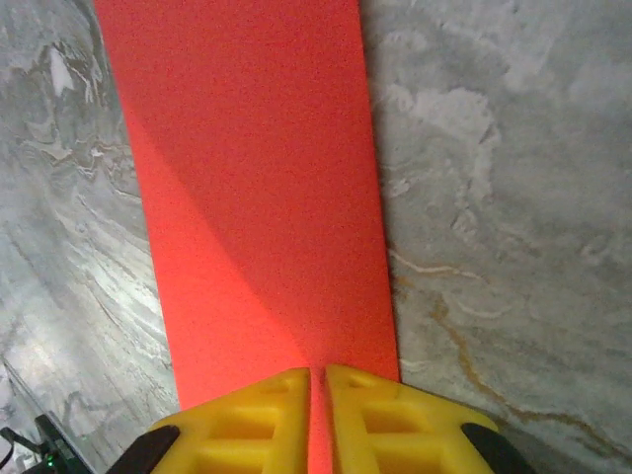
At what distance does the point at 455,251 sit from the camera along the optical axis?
0.065m

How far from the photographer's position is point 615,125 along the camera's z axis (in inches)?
1.85

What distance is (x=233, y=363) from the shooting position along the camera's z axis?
0.394 feet

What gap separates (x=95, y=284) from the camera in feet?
0.646

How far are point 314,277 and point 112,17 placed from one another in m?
0.101

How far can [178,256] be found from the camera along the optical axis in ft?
0.413

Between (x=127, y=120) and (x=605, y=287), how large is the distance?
0.132 meters

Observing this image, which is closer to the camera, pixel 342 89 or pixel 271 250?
pixel 342 89

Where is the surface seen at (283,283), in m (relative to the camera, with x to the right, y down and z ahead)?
(-0.008, 0.011, 0.094)

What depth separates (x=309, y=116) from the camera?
7.5cm

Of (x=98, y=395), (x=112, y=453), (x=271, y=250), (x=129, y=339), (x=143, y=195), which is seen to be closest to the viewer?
(x=271, y=250)

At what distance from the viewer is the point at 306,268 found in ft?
0.286

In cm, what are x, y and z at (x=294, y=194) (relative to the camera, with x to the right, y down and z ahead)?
(-0.5, -0.9, 8.4)

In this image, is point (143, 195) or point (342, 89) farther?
point (143, 195)

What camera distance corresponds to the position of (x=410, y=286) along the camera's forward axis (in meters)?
0.073

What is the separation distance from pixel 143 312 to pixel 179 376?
0.033 m

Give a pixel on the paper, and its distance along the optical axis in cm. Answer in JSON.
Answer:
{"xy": [257, 179], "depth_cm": 9.1}

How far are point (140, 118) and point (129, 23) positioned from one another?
0.087 ft
